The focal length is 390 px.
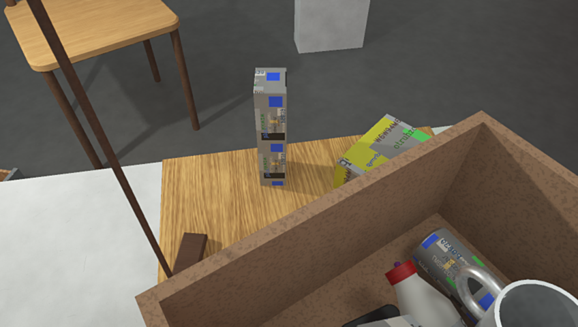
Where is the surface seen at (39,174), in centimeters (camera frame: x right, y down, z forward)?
(-88.7, 4.0, 139.2)

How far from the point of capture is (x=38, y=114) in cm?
160.3

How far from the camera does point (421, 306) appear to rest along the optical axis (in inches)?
14.25

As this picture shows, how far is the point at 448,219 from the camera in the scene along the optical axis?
520 millimetres

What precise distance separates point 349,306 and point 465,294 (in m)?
0.142

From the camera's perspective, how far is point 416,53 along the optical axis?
6.285 feet

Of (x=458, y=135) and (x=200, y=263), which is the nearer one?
(x=200, y=263)

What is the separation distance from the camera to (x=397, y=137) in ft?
1.805

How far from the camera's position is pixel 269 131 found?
48.5 centimetres

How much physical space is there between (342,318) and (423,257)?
0.380 ft

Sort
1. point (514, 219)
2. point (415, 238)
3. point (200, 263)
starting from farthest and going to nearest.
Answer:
1. point (415, 238)
2. point (514, 219)
3. point (200, 263)

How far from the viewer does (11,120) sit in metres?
1.578

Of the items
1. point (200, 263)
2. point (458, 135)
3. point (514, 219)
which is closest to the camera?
point (200, 263)

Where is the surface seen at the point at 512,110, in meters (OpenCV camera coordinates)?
(0.935, -0.224, 1.642)

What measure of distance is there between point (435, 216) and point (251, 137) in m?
1.062

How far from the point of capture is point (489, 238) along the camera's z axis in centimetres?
47.2

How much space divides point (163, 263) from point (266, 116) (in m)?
0.200

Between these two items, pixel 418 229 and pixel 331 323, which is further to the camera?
pixel 418 229

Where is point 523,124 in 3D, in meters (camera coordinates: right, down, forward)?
(0.949, -0.158, 1.584)

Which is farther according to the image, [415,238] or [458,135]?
[415,238]

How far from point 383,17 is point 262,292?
6.788 ft

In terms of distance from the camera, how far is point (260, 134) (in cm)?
48.9

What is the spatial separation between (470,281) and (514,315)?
3.13 inches
